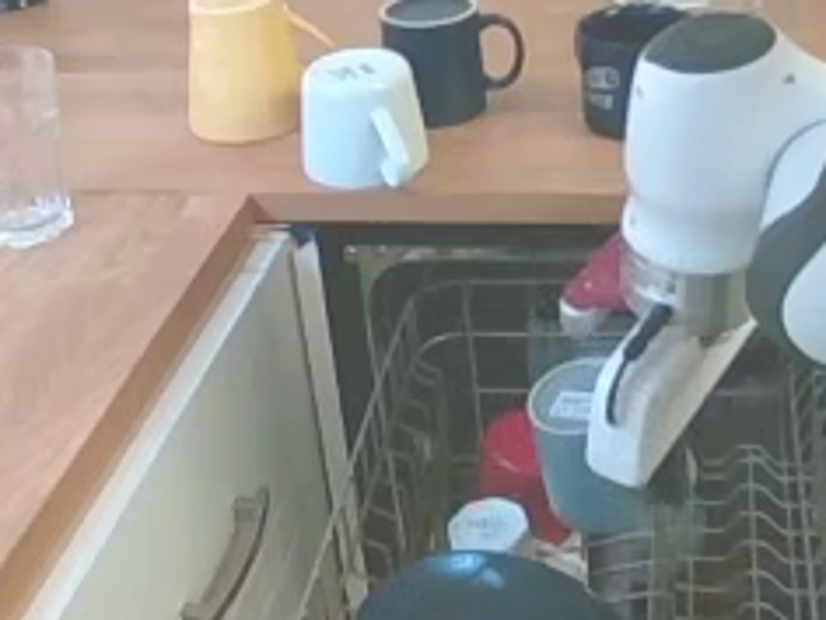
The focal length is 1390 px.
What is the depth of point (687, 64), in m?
0.729
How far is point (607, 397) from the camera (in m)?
0.786
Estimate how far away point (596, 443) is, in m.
0.801
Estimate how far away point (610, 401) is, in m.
0.773
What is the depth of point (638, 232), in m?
0.794
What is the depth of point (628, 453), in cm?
79.1
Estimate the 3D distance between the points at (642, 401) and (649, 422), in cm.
1.6
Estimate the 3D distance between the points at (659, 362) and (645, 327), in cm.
2.2
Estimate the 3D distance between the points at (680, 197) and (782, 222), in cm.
9.9
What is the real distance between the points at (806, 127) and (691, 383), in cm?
18.7
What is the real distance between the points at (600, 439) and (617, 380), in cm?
5.1
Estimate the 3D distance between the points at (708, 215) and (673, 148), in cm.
4.5
